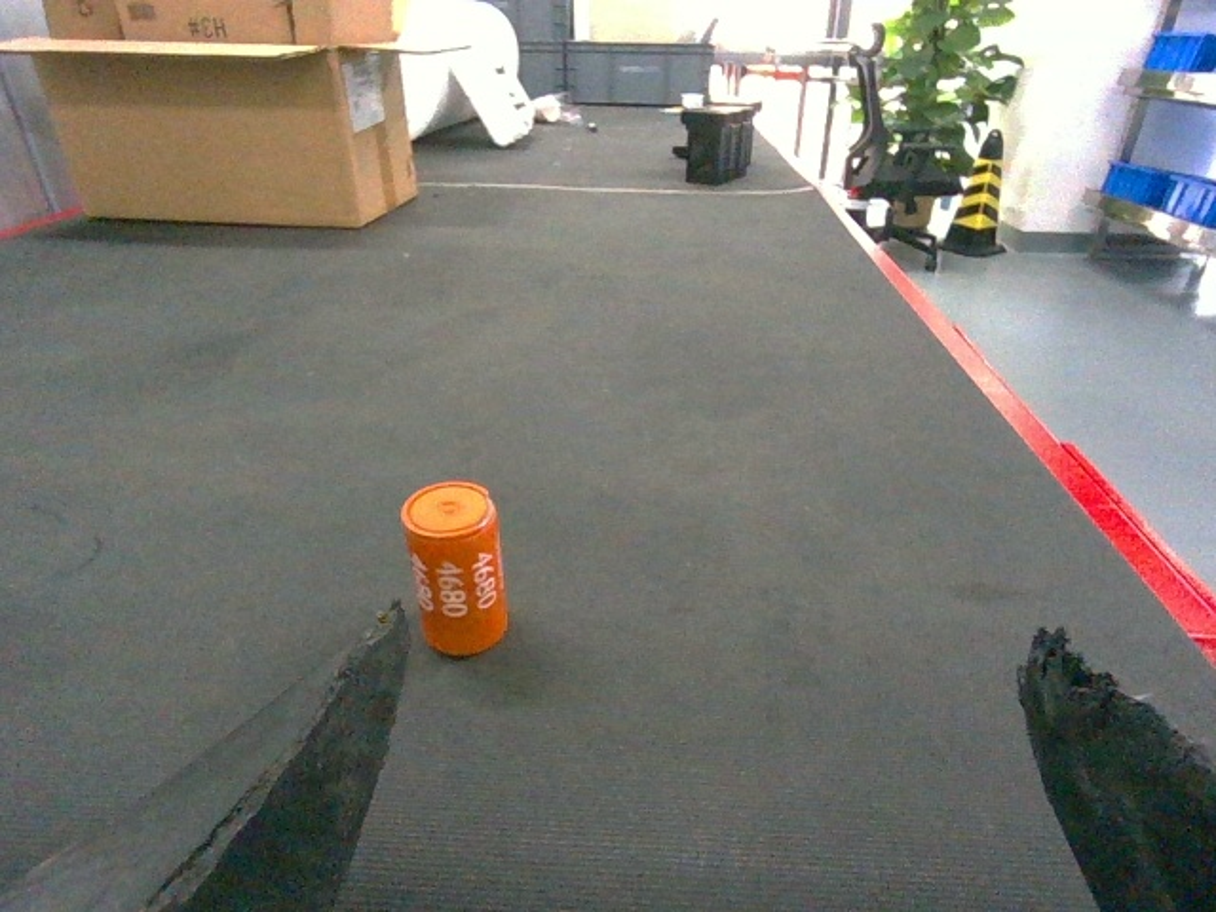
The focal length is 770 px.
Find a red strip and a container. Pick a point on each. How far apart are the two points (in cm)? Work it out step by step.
Red strip: at (69, 213), depth ≈ 125.3 cm
Container: at (449, 517), depth ≈ 36.7 cm
Offset across the image ≈ 94.2 cm
Depth offset = 125.3 − 36.7 = 88.6 cm
Straight-line distance = √(offset across the image² + depth offset²) = √(94.2² + 88.6²) = 129.3 cm
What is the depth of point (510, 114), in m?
1.900
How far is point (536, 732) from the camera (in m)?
0.359
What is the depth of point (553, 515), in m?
0.511
